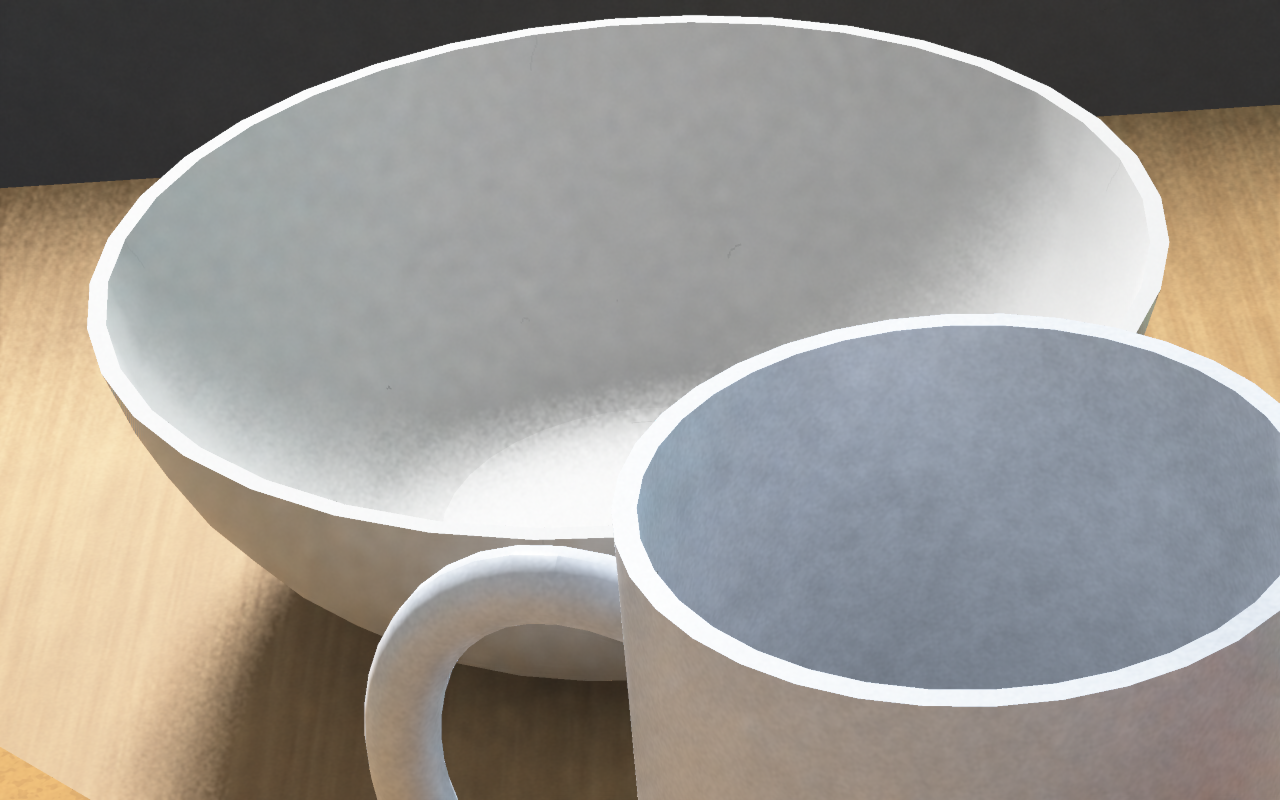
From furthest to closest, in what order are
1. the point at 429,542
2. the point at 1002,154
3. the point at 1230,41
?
the point at 1230,41, the point at 1002,154, the point at 429,542

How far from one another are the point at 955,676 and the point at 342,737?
114 mm

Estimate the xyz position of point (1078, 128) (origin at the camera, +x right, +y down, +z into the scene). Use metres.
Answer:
(0.075, -0.046, 0.541)

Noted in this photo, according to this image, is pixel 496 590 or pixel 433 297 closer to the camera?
pixel 496 590

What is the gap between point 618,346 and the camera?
0.584 meters

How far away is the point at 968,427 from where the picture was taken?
0.414m

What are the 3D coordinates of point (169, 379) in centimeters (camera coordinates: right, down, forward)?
(-7.8, -0.3, 52.6)

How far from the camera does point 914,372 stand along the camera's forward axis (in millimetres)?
409

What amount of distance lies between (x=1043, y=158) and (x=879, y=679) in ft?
0.480

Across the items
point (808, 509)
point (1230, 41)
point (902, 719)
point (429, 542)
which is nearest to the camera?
point (902, 719)

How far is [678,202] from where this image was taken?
0.590 meters

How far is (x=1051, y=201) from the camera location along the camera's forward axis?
21.55 inches

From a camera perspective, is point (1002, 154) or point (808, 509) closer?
point (808, 509)

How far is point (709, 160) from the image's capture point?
59.0cm

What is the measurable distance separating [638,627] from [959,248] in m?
0.214

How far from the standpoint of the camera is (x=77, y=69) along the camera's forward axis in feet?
2.583

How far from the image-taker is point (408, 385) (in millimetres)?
571

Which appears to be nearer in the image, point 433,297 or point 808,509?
point 808,509

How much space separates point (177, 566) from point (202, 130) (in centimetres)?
26.8

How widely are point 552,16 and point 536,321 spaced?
0.211 metres

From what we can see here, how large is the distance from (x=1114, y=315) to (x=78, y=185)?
0.257 metres

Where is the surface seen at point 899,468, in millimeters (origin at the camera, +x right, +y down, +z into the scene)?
(34, 9, 417)

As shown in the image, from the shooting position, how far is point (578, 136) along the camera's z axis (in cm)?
59.1
